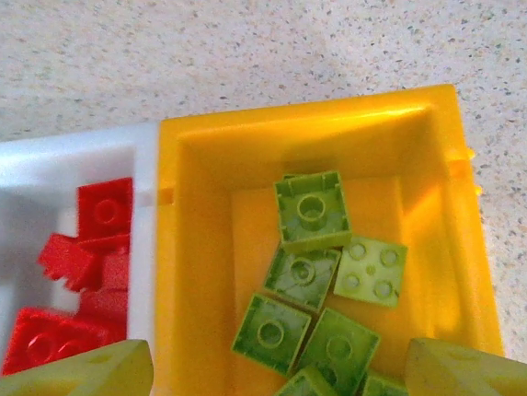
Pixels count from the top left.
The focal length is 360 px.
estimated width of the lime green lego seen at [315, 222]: 0.031 metres
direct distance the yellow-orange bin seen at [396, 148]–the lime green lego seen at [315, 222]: 0.051 metres
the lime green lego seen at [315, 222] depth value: 0.162 metres
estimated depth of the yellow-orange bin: 0.165 metres
